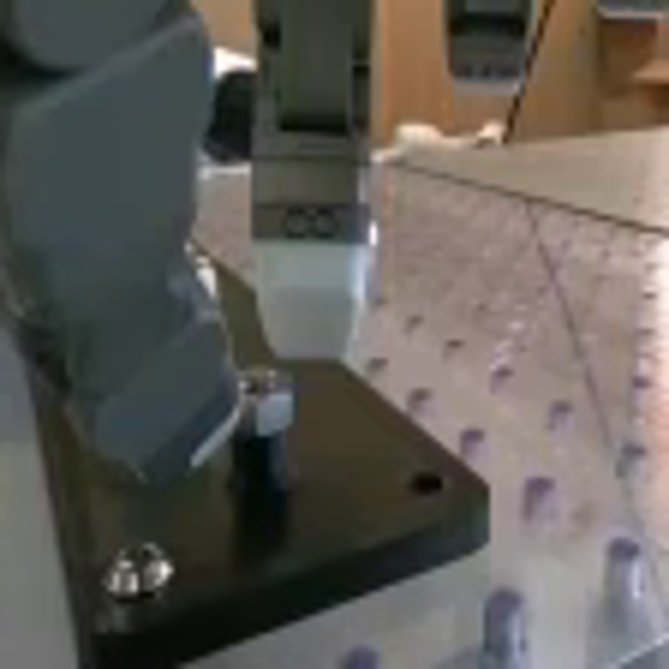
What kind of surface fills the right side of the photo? A shiny flat tabletop with rows of holes
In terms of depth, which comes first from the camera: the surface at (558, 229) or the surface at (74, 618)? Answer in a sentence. The surface at (74, 618) is nearer the lens.
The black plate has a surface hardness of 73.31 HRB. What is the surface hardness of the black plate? 73.31 HRB
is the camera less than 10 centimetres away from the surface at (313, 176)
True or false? false
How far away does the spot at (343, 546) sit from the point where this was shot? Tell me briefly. Close to 13.3 centimetres.
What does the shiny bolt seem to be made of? It seems to be made of metal.
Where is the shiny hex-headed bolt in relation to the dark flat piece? The shiny hex-headed bolt is standing on top of the dark flat piece.
